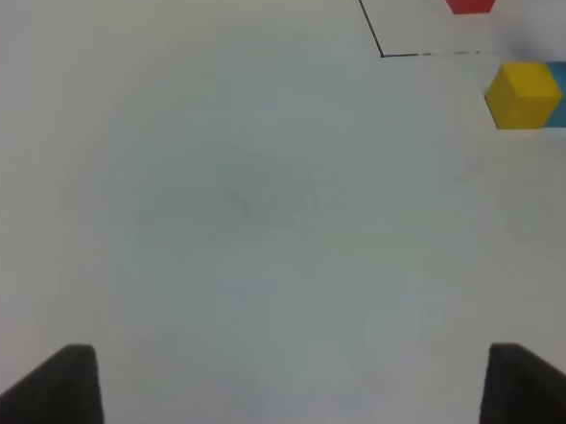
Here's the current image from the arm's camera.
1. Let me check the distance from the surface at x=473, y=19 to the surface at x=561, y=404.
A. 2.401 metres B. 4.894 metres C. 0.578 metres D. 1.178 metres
C
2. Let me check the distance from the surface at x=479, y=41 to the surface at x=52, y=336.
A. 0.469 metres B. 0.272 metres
A
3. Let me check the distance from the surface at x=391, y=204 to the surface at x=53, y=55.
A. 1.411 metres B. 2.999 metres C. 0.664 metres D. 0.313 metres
D
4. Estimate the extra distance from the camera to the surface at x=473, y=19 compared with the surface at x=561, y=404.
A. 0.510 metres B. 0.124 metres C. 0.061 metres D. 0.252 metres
A
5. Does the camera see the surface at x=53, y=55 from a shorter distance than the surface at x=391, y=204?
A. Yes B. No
B
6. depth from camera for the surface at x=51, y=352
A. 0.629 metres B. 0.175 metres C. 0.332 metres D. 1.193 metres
C
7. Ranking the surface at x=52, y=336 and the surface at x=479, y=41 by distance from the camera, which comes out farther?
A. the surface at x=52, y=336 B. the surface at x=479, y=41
B
